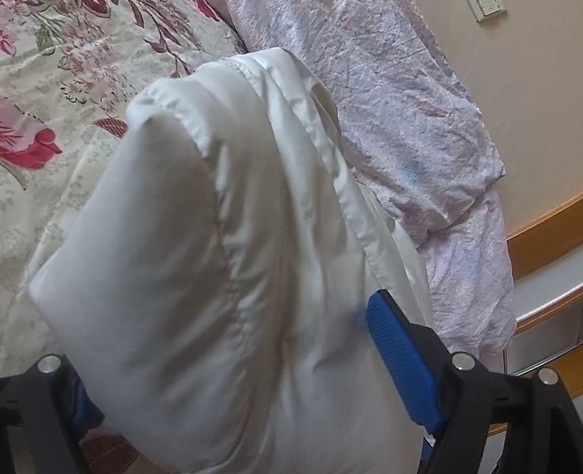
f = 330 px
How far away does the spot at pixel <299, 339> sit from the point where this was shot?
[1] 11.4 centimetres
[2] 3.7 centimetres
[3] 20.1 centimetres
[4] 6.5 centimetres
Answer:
[1] 11.4 centimetres
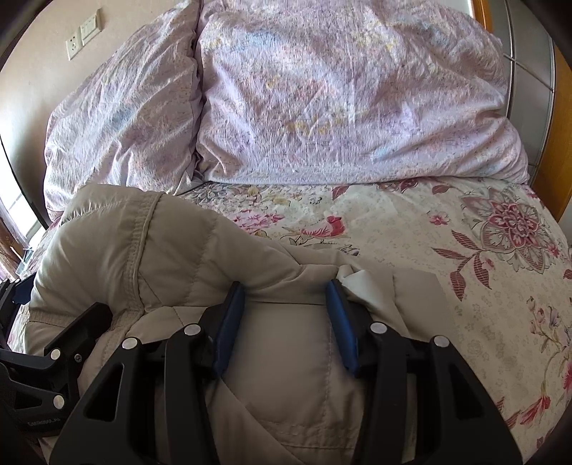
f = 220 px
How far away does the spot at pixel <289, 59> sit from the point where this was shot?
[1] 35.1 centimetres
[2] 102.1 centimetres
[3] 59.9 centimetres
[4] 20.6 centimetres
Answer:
[4] 20.6 centimetres
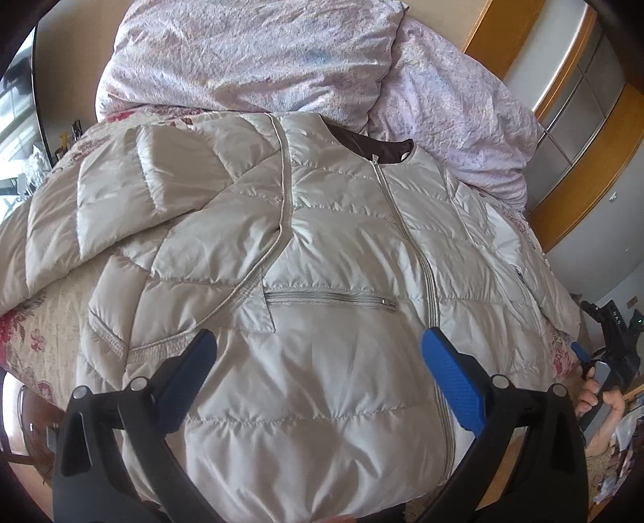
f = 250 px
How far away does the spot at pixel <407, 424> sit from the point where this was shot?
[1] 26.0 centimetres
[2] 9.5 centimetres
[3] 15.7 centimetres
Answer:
[3] 15.7 centimetres
